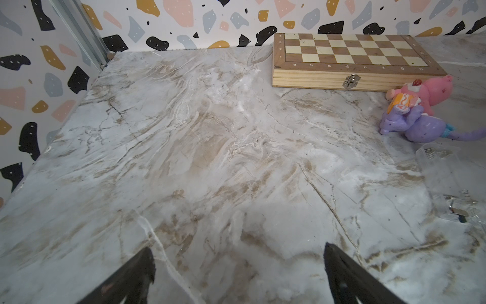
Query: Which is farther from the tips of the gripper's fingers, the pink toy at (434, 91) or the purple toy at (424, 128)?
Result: The pink toy
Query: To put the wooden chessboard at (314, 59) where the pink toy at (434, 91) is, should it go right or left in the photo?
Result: Right
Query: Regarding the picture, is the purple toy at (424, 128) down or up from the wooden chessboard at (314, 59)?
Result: Down
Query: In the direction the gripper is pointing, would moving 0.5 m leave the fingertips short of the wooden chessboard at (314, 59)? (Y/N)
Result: N
